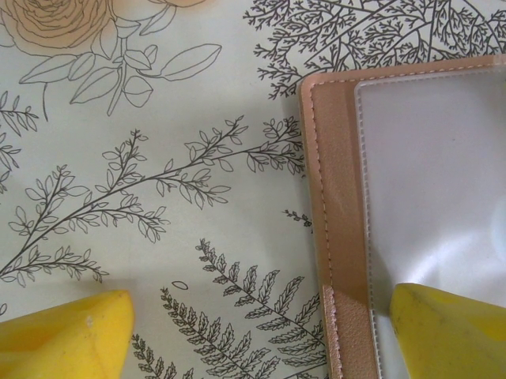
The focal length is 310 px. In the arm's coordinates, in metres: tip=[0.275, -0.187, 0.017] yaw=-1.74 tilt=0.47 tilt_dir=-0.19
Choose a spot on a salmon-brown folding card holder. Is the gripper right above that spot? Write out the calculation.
Salmon-brown folding card holder: pixel (406, 140)
Spot straight below the gripper: (261, 298)
Offset right in the picture ≈ 0.046 m
Offset up in the picture ≈ 0.049 m
Picture right, in the arm's axes = (cos(yaw), sin(yaw)) = (cos(-1.74), sin(-1.74)) = (-0.168, -0.986)
Picture up, in the arm's axes = (-sin(yaw), cos(yaw)) = (0.986, -0.168)
Move = offset right * picture right + offset up * picture up = 0.046 * (-0.168, -0.986) + 0.049 * (0.986, -0.168) = (0.041, -0.054) m
Goal = tip + move = (0.275, -0.187) + (0.041, -0.054) = (0.316, -0.241) m
Distance to move = sqrt(0.041^2 + (-0.054)^2) = 0.068 m
Lined up (within 0.02 m)? 0.068 >= 0.02, so no
